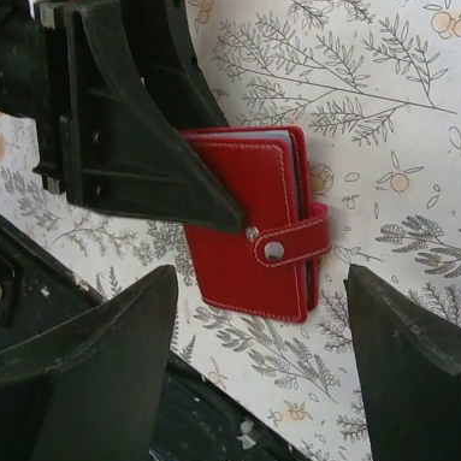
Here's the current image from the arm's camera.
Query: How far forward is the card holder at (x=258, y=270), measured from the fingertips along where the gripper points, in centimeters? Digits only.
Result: 5.7
